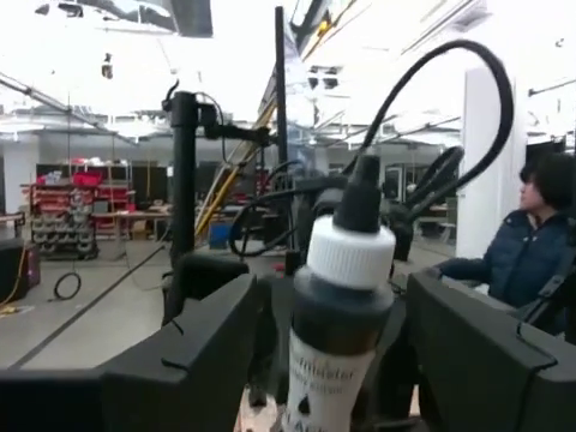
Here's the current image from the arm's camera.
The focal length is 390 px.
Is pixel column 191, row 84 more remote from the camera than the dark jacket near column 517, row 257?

yes

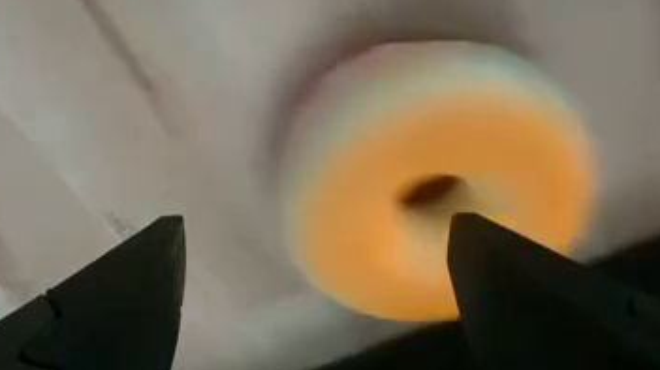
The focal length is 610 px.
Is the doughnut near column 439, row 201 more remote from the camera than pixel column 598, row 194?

no

